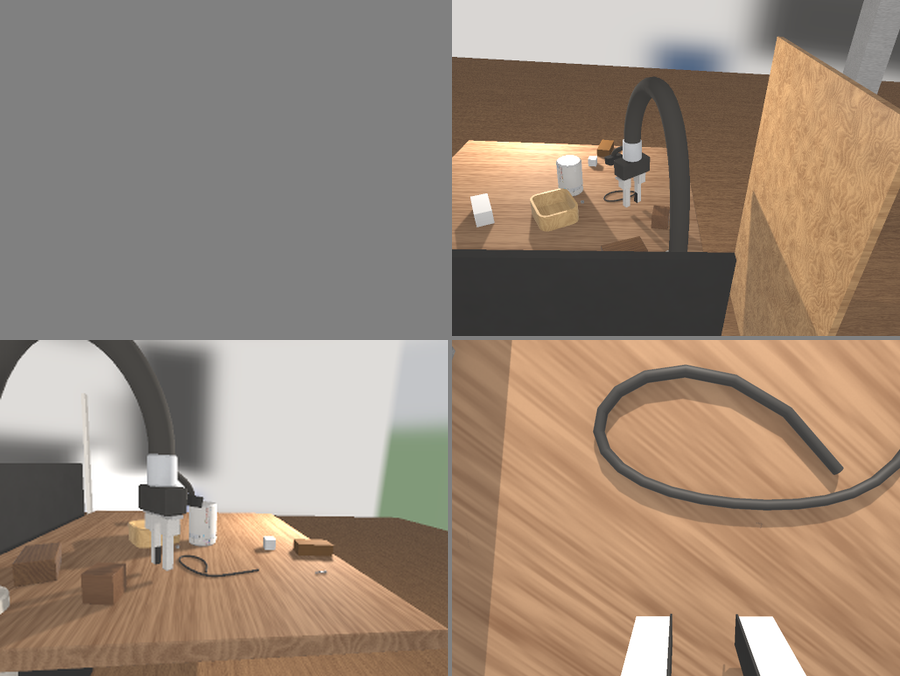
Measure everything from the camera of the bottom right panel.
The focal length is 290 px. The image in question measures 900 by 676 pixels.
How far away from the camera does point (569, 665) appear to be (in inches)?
5.53

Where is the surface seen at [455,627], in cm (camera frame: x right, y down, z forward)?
(-10.5, 5.7, 13.7)

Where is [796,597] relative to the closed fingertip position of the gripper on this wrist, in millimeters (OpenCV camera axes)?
(45, -9, 13)

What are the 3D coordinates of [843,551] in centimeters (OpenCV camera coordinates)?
(7.5, 1.9, 12.8)

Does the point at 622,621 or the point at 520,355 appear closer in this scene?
the point at 520,355

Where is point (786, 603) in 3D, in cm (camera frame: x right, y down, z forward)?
(5.1, 4.4, 13.3)

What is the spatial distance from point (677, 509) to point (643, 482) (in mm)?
19

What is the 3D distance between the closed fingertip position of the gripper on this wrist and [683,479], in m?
0.063

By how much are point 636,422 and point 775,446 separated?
0.058 meters

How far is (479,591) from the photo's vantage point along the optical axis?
0.436 feet

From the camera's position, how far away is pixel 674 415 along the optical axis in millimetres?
117

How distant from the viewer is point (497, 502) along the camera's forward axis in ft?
0.408

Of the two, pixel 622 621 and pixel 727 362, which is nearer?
pixel 727 362

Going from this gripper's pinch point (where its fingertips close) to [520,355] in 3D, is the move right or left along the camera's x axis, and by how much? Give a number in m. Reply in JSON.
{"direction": "left", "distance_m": 0.072}

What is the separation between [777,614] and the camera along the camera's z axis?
0.442 ft

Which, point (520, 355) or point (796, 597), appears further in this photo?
point (796, 597)

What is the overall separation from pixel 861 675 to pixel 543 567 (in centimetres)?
16.1

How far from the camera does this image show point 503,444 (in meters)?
0.119

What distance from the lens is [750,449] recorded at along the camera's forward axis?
0.119m

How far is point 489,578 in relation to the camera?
13.1 centimetres

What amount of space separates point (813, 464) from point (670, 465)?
0.060 metres

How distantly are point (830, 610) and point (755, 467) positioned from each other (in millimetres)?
77

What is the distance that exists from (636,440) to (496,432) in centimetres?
5.8

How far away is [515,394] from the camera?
115 millimetres
